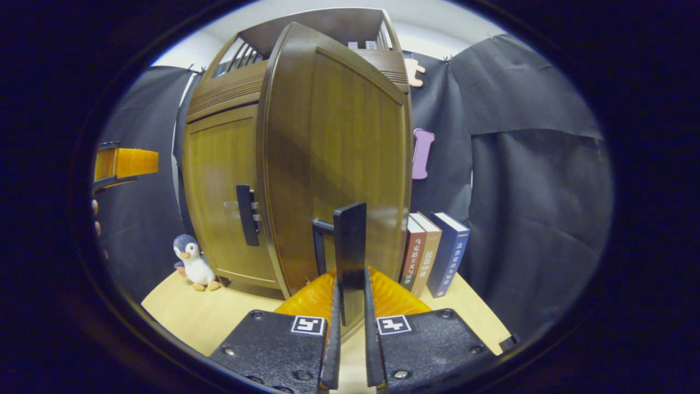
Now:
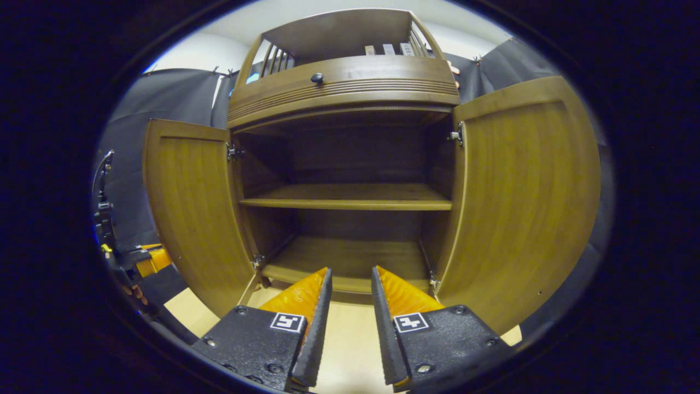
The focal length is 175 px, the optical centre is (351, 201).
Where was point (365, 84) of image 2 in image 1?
hidden
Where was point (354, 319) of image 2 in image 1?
hidden
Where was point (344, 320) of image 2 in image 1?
hidden
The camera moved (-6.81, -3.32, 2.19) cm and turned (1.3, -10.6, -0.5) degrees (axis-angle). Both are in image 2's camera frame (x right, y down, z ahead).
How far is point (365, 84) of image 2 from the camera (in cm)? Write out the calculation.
Match in image 1: hidden, so can't triangulate
Depth ~ 28.7 cm
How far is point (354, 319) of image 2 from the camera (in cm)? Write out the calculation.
Match in image 1: hidden, so can't triangulate
Depth ~ 42.5 cm
